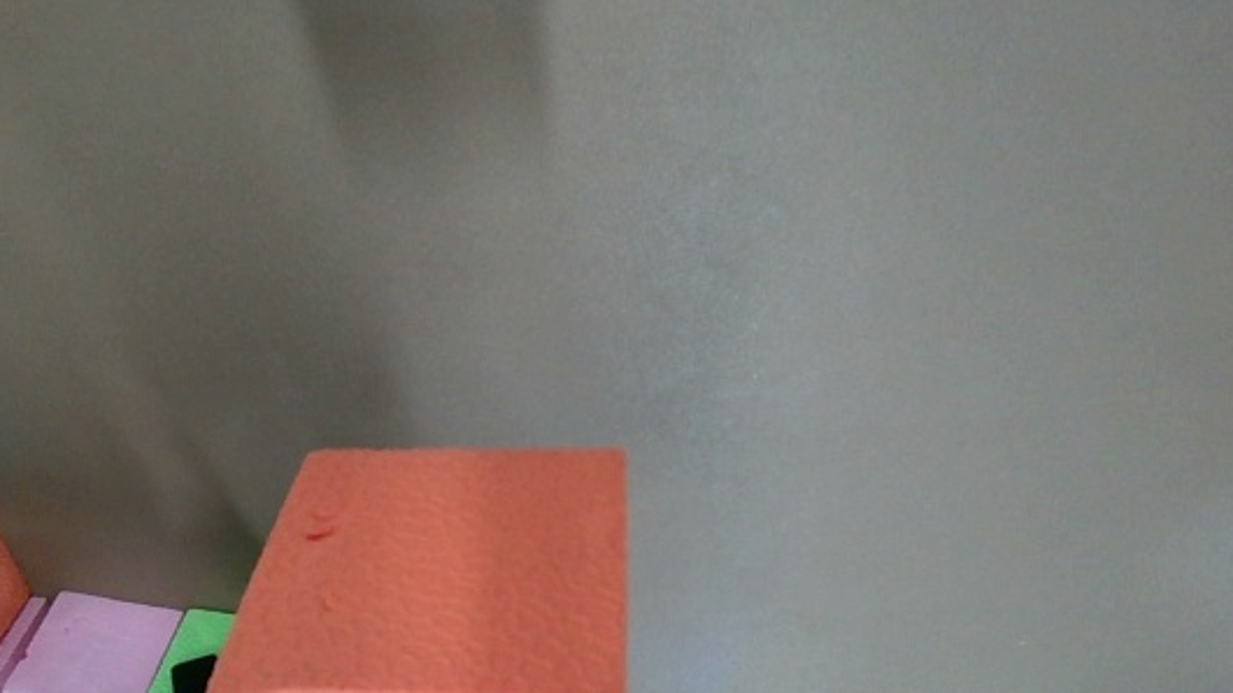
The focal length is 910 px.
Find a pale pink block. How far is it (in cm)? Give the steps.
Pixel: (77, 691)
Edge pixels: (15, 671), (146, 692)
Size in the image = sqrt((146 - 15)^2 + (692 - 671)^2) = 133 px
Actual size ≈ 6.2 cm
Depth = focal length * actual size / size in the image = 910 * 6.2 / 133 = 42.4 cm
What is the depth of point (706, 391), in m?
0.333
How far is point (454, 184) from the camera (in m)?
0.293
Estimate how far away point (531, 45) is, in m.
0.263
